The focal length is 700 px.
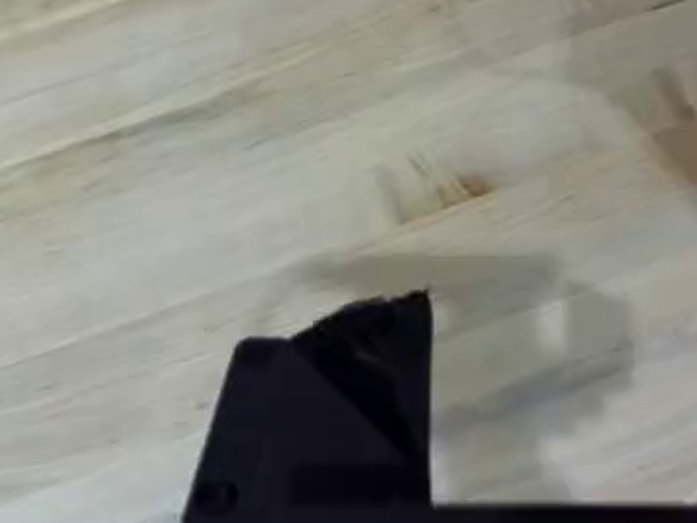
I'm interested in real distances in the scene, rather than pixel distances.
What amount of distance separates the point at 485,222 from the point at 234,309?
0.19 m

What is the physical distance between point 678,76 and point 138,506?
506 millimetres

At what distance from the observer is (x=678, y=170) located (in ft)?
1.64

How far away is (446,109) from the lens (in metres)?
0.52

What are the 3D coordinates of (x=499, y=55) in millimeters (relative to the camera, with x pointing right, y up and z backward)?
(114, 156, -519)

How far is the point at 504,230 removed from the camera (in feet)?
1.67

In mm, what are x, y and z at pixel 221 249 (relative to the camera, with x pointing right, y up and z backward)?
(-92, 9, -529)

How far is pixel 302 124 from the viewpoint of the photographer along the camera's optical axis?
0.53m

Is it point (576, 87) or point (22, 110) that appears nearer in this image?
point (576, 87)

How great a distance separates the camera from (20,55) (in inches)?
21.78

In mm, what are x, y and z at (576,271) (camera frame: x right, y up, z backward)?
(168, -7, -503)

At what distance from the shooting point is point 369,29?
0.53m

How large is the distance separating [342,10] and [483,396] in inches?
12.06

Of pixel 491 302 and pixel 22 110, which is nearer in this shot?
pixel 491 302

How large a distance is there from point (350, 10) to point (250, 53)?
0.08 m

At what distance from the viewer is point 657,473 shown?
48.8 centimetres

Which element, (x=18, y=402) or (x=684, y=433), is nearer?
(x=684, y=433)

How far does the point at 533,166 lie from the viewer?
511 millimetres

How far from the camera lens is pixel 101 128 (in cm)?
54.4

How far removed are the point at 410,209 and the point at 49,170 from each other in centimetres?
26.6

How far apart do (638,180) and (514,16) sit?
0.15 meters
